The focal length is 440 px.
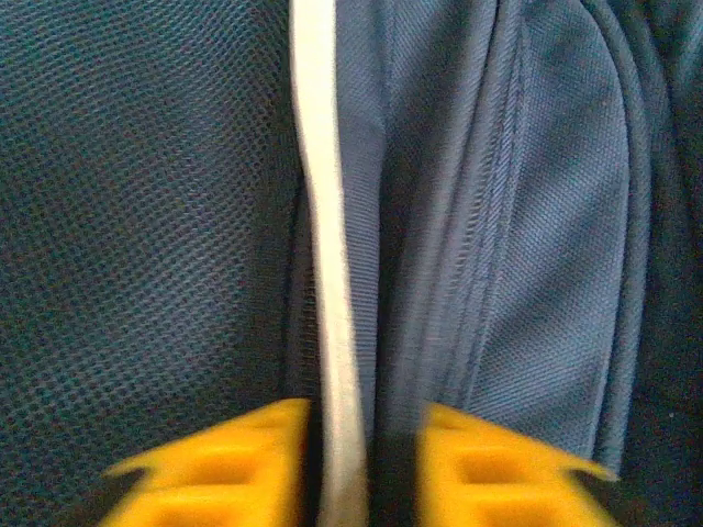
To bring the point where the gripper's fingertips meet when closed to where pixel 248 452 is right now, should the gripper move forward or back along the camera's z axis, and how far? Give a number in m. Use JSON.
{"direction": "back", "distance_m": 0.023}

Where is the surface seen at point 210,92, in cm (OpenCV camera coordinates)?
(-3.3, -4.1, 10.3)

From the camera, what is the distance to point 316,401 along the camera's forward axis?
0.090m

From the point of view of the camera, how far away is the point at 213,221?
95 millimetres

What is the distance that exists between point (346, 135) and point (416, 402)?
0.186ft

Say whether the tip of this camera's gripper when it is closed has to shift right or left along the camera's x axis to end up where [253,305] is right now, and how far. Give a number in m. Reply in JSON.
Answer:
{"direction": "left", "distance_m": 0.023}

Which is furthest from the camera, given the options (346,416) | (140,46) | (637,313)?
(637,313)

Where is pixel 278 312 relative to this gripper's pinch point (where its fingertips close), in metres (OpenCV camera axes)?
(-0.017, -0.024, 0.003)

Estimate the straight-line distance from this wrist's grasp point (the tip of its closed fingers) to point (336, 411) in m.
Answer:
0.017

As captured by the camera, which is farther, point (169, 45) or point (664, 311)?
point (664, 311)

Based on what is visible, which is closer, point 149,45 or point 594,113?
point 149,45

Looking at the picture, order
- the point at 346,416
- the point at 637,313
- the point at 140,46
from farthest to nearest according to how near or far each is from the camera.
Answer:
the point at 637,313 → the point at 140,46 → the point at 346,416

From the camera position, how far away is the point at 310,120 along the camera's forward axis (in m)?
0.085

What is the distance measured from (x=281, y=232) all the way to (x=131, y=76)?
0.050 meters

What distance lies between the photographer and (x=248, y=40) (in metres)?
0.106

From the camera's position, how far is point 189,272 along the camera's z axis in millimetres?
92

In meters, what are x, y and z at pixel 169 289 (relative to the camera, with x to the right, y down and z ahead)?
(-0.037, 0.005, 0.090)

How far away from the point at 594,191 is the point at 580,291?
1.27 inches

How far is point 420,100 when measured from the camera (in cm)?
11.4

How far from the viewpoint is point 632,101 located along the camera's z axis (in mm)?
147

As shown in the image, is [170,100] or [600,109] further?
[600,109]

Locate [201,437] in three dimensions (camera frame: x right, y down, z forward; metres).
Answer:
(-0.025, 0.029, 0.074)

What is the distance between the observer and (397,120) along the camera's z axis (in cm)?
11.2

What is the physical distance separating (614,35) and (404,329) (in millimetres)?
141

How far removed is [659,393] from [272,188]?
0.420 feet

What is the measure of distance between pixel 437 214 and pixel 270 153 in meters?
0.041

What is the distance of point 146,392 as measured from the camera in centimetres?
8.6
